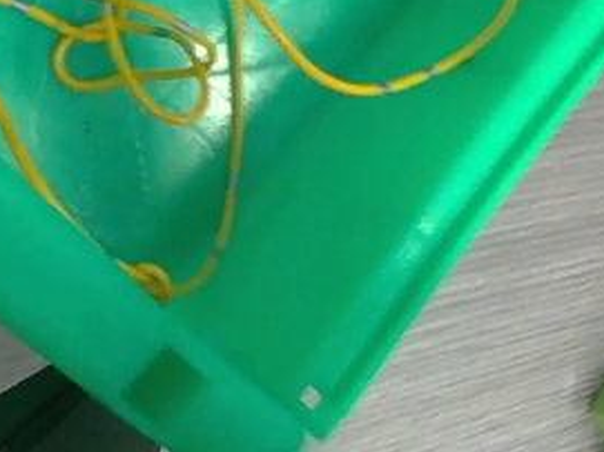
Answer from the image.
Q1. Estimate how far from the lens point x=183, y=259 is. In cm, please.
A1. 17.4 centimeters.

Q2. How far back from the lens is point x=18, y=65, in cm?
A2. 15.8 centimeters.

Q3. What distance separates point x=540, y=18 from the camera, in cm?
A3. 15.7 centimeters.

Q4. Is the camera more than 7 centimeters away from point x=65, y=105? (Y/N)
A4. Y.

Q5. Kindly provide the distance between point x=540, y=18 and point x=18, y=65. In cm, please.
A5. 8.4 centimeters.

